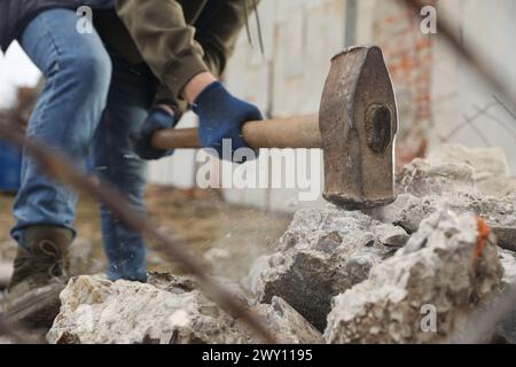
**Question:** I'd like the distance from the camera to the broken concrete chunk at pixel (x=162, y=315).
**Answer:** 1007 millimetres

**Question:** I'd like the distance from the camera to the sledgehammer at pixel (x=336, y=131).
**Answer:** 1172 millimetres

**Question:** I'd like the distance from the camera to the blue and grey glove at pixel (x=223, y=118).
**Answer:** 1415 millimetres

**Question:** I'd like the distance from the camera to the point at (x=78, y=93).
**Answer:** 1434 millimetres

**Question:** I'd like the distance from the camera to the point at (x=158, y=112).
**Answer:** 1776 millimetres

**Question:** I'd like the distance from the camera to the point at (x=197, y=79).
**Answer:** 1436 millimetres

